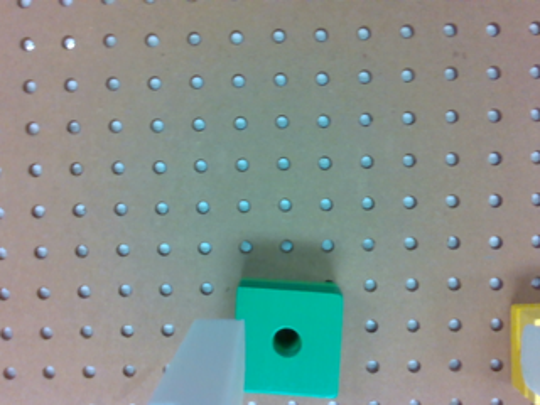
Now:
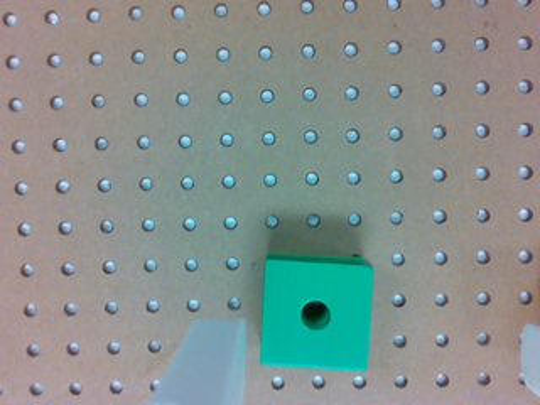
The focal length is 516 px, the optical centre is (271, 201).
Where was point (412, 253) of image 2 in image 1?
[384, 280]
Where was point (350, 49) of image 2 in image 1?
[321, 78]
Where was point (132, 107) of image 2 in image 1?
[107, 133]
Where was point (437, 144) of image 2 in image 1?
[408, 172]
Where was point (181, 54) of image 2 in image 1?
[155, 81]
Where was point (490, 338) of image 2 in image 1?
[461, 364]
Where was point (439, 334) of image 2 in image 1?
[411, 360]
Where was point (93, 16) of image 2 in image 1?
[68, 43]
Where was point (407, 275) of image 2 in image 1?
[379, 301]
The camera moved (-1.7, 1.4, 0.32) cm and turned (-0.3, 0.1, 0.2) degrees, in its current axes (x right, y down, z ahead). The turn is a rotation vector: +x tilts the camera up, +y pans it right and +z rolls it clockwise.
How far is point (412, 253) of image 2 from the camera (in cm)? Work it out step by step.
Match in image 1: (384, 280)
Lens distortion: small
Corrected for the turn = (384, 280) rotated by (0.3, -0.1, -0.2) degrees = (383, 277)
Shift in x = 383 - 412 = -29 px
Pixels from centre = 383 - 271 = 112 px
Depth = (focal length * move right - pixels from centre * move ahead) / shift = (516 * (-1.7) - 112 * 0.32) / (-29) = (-877.2 - 35.84) / (-29) = -913.04 / (-29) = 31.5 cm
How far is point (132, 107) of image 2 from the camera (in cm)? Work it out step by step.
Match in image 1: (107, 133)
Lens distortion: small
Corrected for the turn = (107, 133) rotated by (0.3, -0.1, -0.2) degrees = (106, 131)
Shift in x = 106 - 132 = -26 px
Pixels from centre = 106 - 271 = -165 px
Depth = (focal length * move right - pixels from centre * move ahead) / shift = (516 * (-1.7) - (-165) * 0.32) / (-26) = (-877.2 - (-52.8)) / (-26) = -824.4 / (-26) = 31.7 cm
